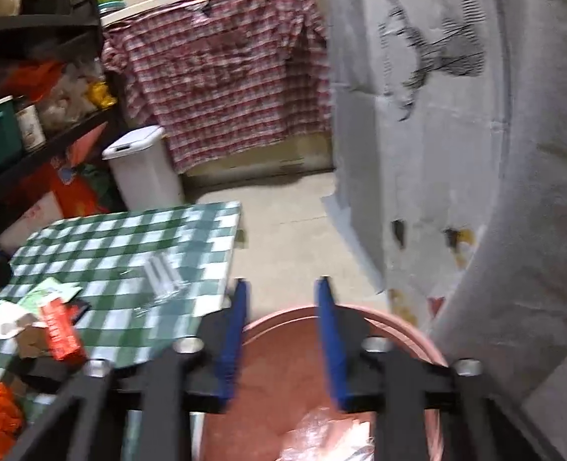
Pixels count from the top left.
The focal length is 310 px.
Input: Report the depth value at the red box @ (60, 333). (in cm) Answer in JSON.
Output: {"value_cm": 26.2}
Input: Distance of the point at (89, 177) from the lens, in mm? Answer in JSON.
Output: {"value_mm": 925}
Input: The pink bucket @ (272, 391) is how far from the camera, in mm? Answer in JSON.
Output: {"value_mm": 387}
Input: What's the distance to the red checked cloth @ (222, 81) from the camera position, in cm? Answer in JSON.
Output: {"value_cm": 99.0}
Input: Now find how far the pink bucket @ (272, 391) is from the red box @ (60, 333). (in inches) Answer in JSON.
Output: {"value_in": 11.2}
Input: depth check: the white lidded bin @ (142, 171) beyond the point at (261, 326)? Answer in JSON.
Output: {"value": true}
